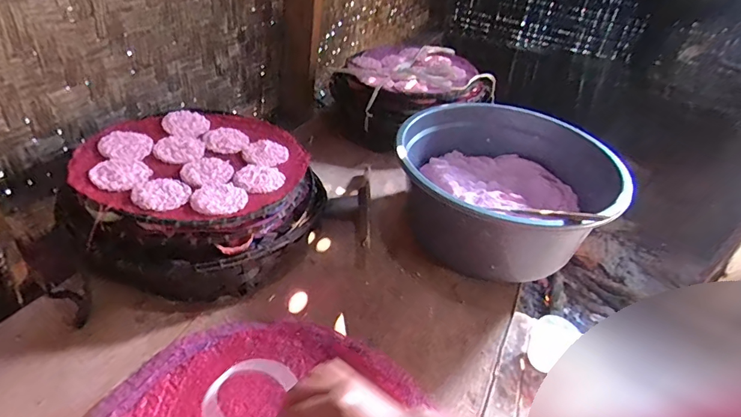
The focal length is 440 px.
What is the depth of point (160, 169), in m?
0.734
